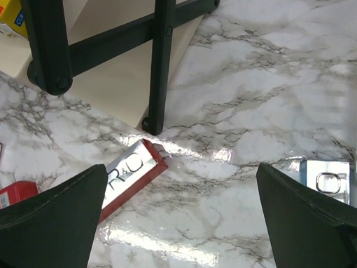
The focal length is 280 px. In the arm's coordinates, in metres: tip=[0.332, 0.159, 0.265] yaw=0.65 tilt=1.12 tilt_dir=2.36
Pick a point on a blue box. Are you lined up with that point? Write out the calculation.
Blue box: at (326, 181)
Spot straight below the gripper: (237, 186)
Gap right in the image ≈ 0.107 m
Gap up in the image ≈ 0.003 m
Image right, in the arm's axes = (cos(yaw), sin(yaw)) = (cos(0.65), sin(0.65)) = (0.796, 0.605)
Image up, in the arm's axes = (-sin(yaw), cos(yaw)) = (-0.605, 0.796)
Move = gap right × image right + gap up × image up = 0.107 × (0.796, 0.605) + 0.003 × (-0.605, 0.796) = (0.083, 0.067) m
Target = tip + move = (0.332, 0.159) + (0.083, 0.067) = (0.415, 0.226) m
Distance to move = √(0.083² + 0.067²) = 0.107 m
Lined up (within 0.02 m)? 0.107 ≥ 0.02, so no
